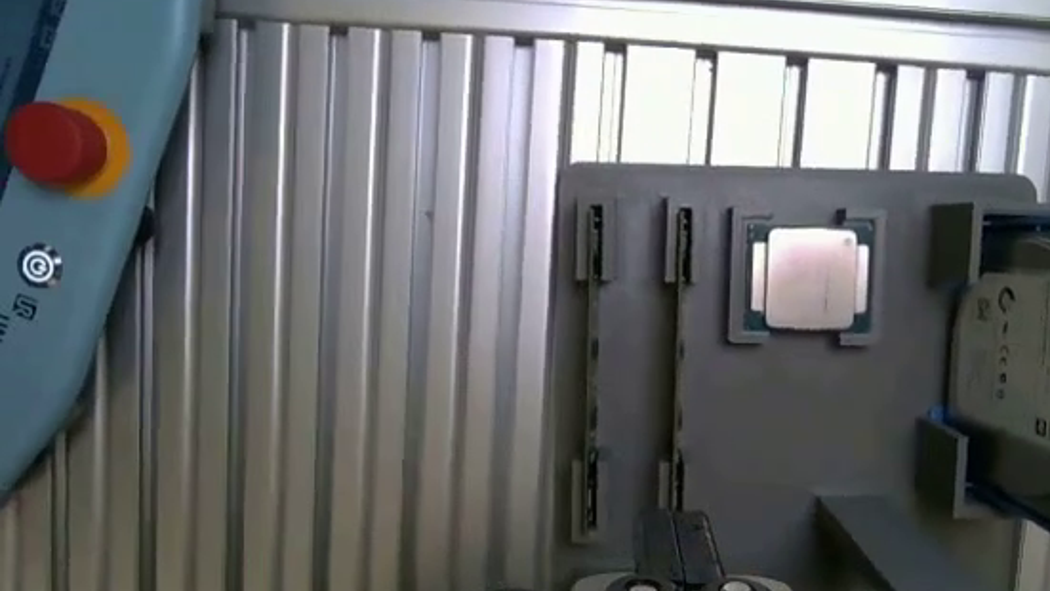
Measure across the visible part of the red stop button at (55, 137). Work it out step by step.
Actual size ≈ 2.8 cm
Endpoints: (55, 103), (55, 183)
Size in the image = 183 − 103 = 80 px
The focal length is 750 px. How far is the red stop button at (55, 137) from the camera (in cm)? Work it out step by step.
Distance from the camera = focal length × actual size / size in the image = 750 × 2.8 / 80 = 26.2 cm
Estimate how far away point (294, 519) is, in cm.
33.8
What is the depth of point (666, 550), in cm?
13.2
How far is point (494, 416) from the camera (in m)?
0.336
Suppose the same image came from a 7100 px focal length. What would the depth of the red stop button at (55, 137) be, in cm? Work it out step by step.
Distance from the camera = focal length × actual size / size in the image = 7100 × 2.8 / 80 = 248.5 cm
